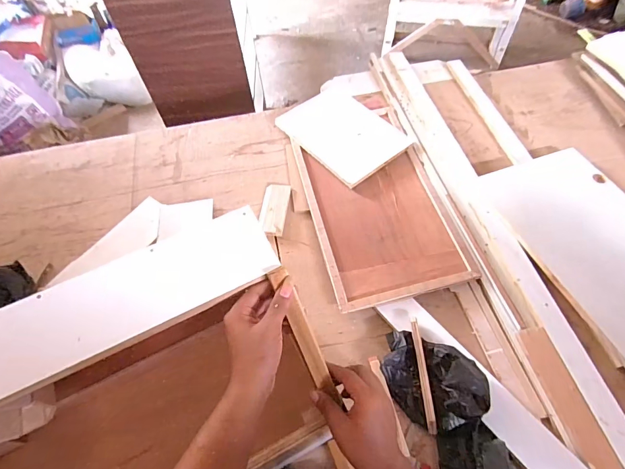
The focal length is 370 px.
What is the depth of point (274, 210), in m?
0.990
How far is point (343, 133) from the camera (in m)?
1.094
